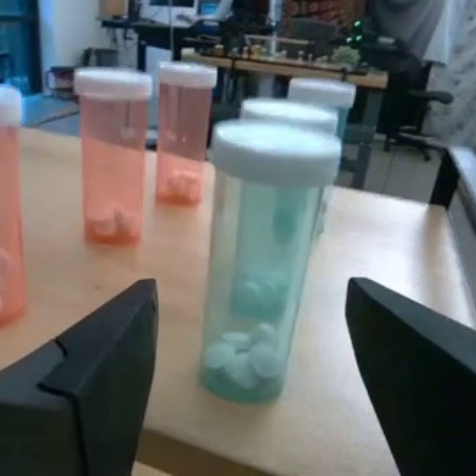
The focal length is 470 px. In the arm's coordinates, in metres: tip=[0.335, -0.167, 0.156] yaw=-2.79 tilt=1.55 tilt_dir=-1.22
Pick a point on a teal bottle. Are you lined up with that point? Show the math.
Teal bottle: at (258, 251)
Where the gripper would land if it went straight down: (260, 294)
Offset right in the image ≈ -0.001 m
Offset up in the image ≈ -0.007 m, after correcting for the viewing angle (in raw pixels, the point is above the landing spot)
Image right, in the arm's axes = (cos(yaw), sin(yaw)) = (cos(-2.79), sin(-2.79)) = (-0.939, -0.344)
Image up, in the arm's axes = (-sin(yaw), cos(yaw)) = (0.344, -0.939)
Move = offset right · image right + offset up · image up = -0.001 · (-0.939, -0.344) + (-0.007) · (0.344, -0.939) = (-0.001, 0.007) m
Target = tip + move = (0.335, -0.167) + (-0.001, 0.007) = (0.334, -0.160) m
Length of the move = √((-0.001)² + 0.007²) = 0.007 m
Lined up (within 0.02 m)? 0.007 < 0.02, so yes
